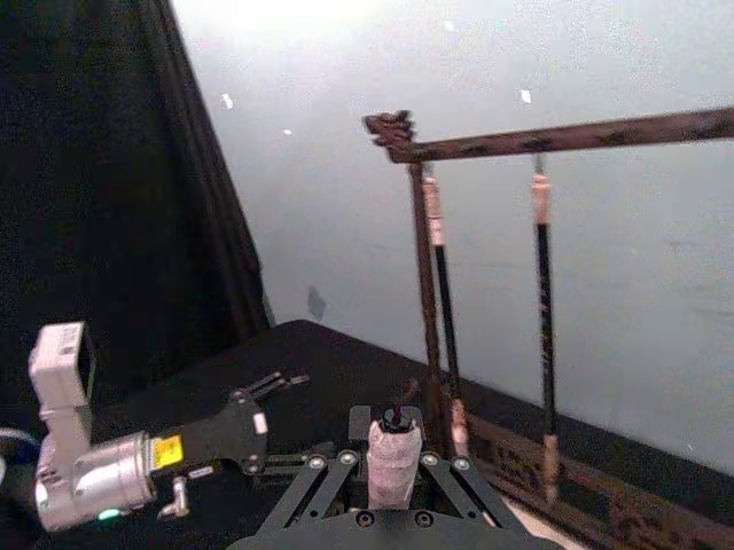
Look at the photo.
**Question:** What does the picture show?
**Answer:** A robot arm and a gripper are at a black-covered table, beside a dark rack with brush-like sticks hanging from it, in front of a pale wall.

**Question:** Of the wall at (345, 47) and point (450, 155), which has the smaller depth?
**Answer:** point (450, 155)

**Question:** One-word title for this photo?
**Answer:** Robotics

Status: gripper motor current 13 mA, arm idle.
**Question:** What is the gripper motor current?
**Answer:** The gripper motor current is 13 mA.

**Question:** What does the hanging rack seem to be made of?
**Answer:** The rack looks like it is made of dark carved wood.

